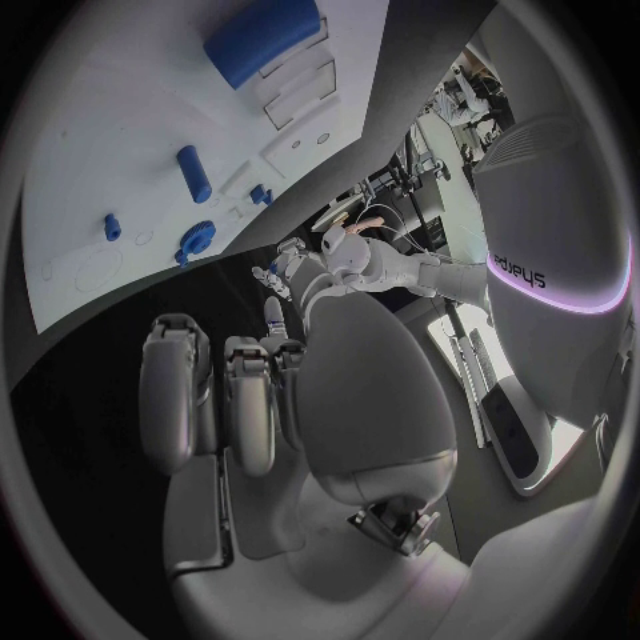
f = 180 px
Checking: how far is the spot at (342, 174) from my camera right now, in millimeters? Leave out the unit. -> 468
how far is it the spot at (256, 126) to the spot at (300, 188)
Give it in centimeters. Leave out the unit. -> 28.0
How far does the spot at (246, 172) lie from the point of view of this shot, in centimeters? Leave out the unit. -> 18.7
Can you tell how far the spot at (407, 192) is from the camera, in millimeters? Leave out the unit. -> 772
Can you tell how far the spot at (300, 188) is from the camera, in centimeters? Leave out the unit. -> 39.6
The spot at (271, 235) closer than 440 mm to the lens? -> no
